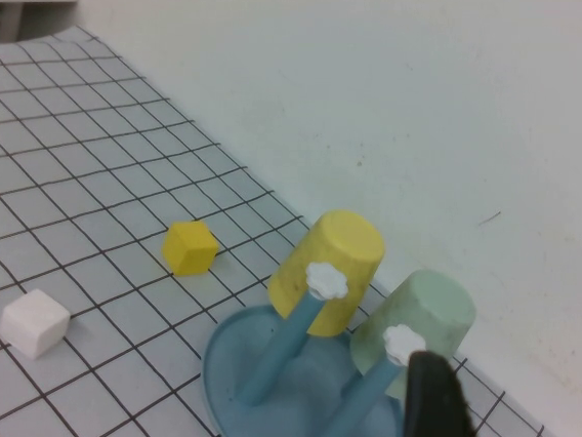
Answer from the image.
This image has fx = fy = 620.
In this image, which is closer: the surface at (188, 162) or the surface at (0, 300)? the surface at (0, 300)
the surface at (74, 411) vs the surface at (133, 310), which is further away the surface at (133, 310)
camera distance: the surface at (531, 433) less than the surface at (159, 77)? yes
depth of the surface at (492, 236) about 53.7 cm
